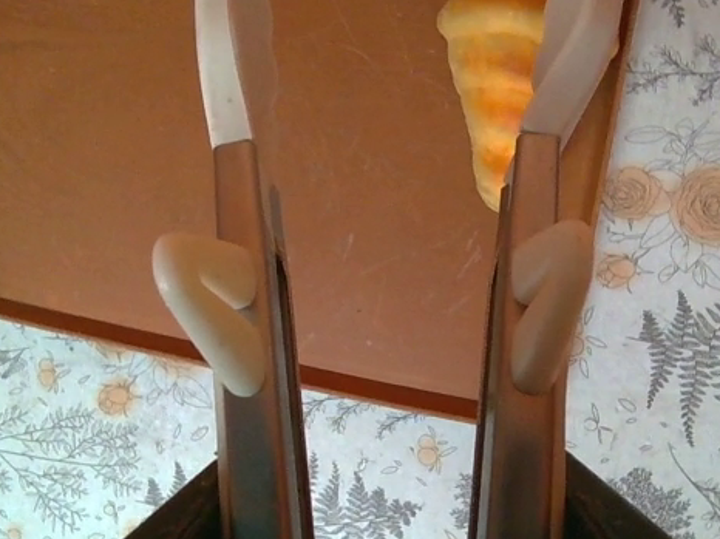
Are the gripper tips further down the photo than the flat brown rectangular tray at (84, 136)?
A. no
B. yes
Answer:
B
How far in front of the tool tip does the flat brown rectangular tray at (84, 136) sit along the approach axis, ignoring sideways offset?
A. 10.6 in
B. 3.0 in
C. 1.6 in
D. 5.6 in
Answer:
A
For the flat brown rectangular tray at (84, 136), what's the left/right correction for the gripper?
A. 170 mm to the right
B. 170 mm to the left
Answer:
B
